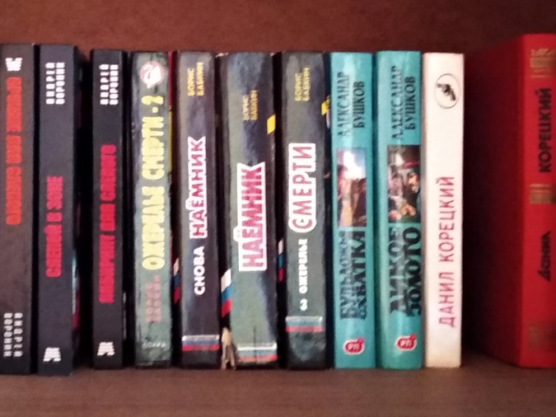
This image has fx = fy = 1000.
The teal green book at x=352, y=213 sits 62.1 cm from the camera.
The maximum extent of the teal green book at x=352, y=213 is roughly 19.5 cm.
